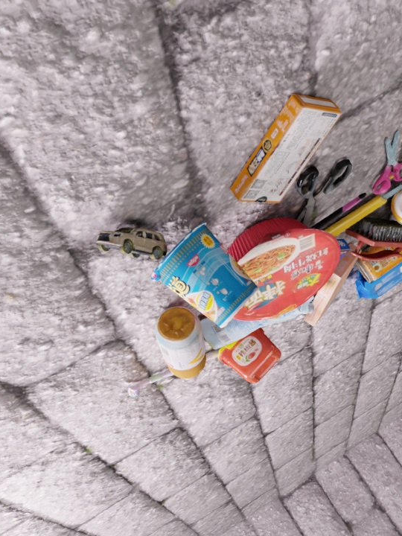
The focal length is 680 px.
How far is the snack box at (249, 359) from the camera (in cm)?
121.7
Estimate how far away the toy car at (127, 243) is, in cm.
79.3
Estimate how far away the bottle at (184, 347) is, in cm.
106.7
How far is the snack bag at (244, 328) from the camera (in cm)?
112.2
